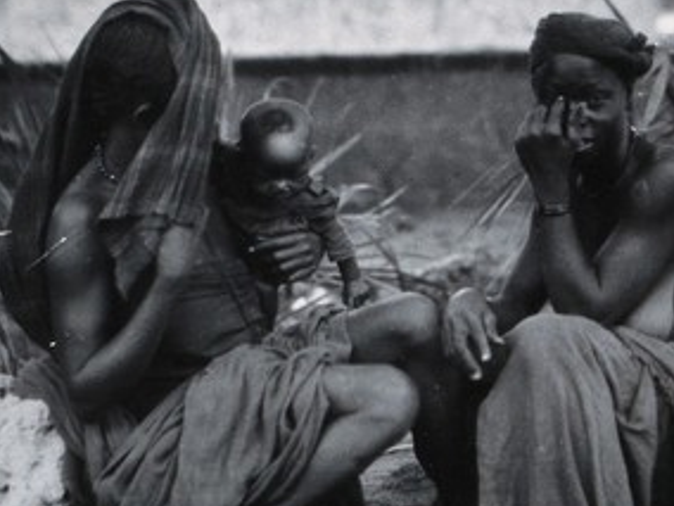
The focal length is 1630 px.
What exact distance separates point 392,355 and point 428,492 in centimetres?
75

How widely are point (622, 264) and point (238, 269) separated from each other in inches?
35.8

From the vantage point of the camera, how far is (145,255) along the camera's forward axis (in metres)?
3.59

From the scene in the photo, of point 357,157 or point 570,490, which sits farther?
point 357,157

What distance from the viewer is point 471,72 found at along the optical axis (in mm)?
9529

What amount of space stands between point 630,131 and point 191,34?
1.06 m

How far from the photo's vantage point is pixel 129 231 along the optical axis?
3.61 metres

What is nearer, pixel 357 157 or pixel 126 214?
pixel 126 214

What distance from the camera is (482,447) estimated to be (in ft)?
11.9

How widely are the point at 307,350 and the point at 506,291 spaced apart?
63 centimetres

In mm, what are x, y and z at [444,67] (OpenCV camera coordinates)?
(630, -1080, 9453)

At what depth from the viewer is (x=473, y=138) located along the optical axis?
930 centimetres

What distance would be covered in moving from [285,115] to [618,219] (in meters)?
0.83

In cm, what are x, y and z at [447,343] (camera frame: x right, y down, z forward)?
(25, 20, 363)

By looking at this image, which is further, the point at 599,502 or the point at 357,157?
the point at 357,157

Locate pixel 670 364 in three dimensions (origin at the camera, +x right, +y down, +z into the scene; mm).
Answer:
(763, 255, 3719)

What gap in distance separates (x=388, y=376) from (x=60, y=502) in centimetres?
82

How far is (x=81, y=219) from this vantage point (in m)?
3.64

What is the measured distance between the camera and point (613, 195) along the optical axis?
3868 millimetres

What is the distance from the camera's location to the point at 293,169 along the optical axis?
147 inches

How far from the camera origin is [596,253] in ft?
12.8
